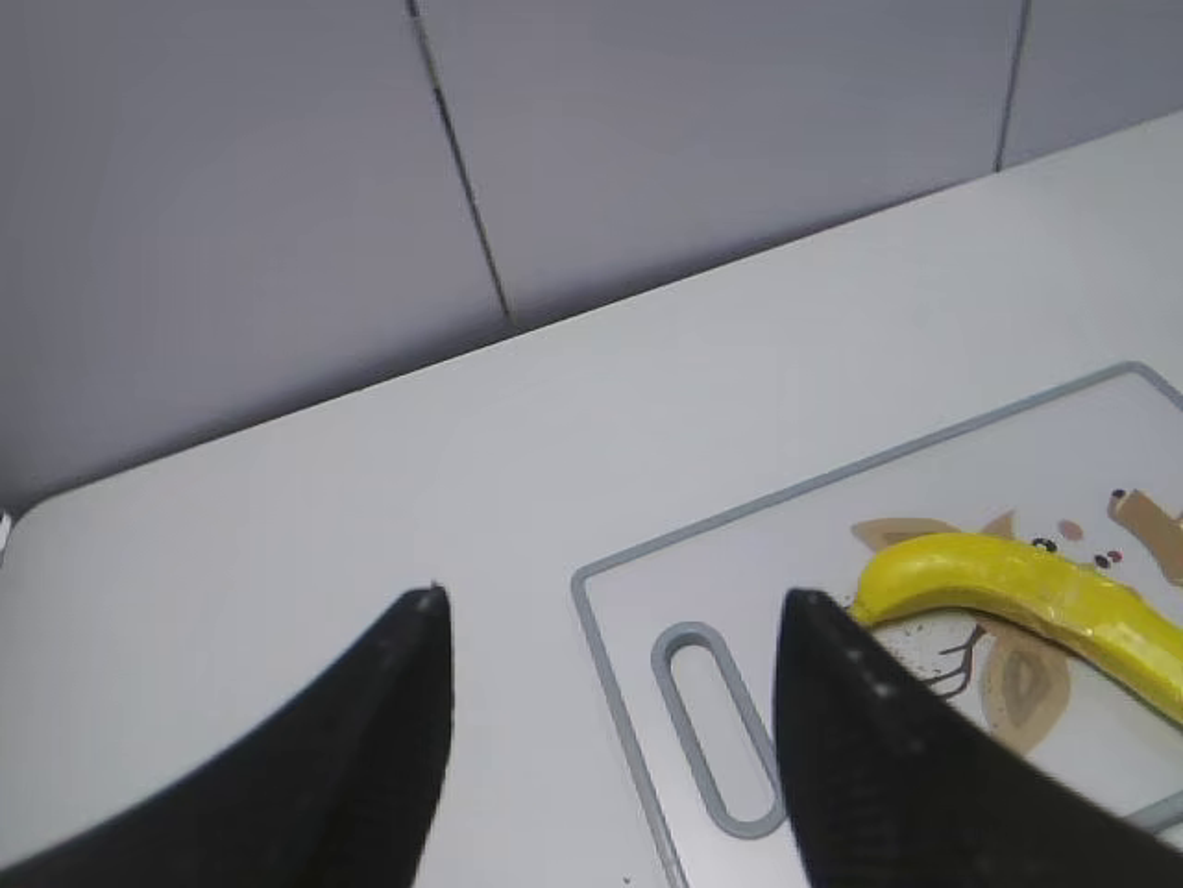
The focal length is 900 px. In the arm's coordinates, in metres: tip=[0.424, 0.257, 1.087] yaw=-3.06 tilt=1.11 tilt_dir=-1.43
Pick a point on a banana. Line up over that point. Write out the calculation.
Banana: pixel (1012, 581)
Where the gripper would land: below the image
Gap right in the image ≈ 0.160 m
Gap up in the image ≈ 0.185 m
Image right, in the arm's axes = (cos(yaw), sin(yaw)) = (cos(-3.06), sin(-3.06)) = (-0.997, -0.082)
Image up, in the arm's axes = (-sin(yaw), cos(yaw)) = (0.082, -0.997)
Move = gap right * image right + gap up * image up = 0.160 * (-0.997, -0.082) + 0.185 * (0.082, -0.997) = (-0.144, -0.198) m
Target = tip + move = (0.424, 0.257) + (-0.144, -0.198) = (0.280, 0.059) m
Distance to move = sqrt((-0.144)^2 + (-0.198)^2) = 0.245 m
Lined up to begin with (within 0.02 m)? 0.245 >= 0.02, so no
